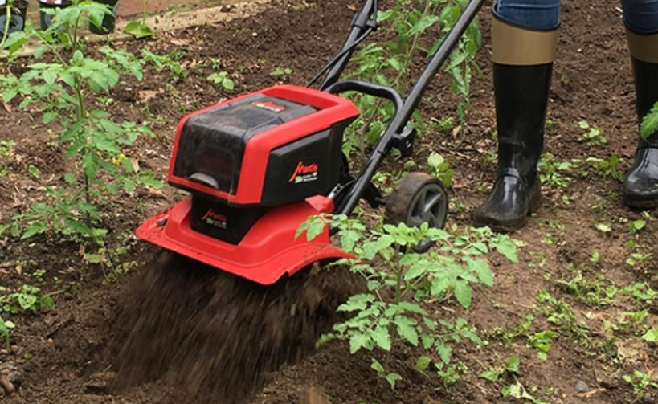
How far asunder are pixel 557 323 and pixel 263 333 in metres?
0.85

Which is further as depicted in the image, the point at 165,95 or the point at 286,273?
the point at 165,95

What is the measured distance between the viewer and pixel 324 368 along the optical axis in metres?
2.41

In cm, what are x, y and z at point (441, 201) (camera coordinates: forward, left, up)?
(281, -29, 0)

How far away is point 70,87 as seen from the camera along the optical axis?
367cm

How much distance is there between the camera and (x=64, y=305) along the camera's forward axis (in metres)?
2.78

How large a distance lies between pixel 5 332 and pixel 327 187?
83cm

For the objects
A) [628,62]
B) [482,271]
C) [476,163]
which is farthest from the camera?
[628,62]

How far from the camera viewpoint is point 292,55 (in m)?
4.49

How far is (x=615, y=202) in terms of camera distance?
11.3 feet

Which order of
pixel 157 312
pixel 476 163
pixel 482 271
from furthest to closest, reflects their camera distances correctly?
pixel 476 163 > pixel 157 312 > pixel 482 271

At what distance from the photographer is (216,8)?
4.94 metres

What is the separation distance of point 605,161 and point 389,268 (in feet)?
3.77

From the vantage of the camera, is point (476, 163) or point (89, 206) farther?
point (476, 163)

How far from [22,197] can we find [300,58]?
157cm

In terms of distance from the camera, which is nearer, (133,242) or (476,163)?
(133,242)

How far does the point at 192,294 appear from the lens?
2.46 meters

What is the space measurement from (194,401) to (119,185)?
0.77 metres

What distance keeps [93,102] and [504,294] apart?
178 cm

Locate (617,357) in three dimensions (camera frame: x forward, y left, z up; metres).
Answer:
(2.66, -0.71, -0.38)

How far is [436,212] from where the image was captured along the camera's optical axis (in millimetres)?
2826

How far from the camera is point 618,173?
3.61 metres

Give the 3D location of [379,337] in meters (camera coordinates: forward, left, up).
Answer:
(2.12, -0.10, -0.27)
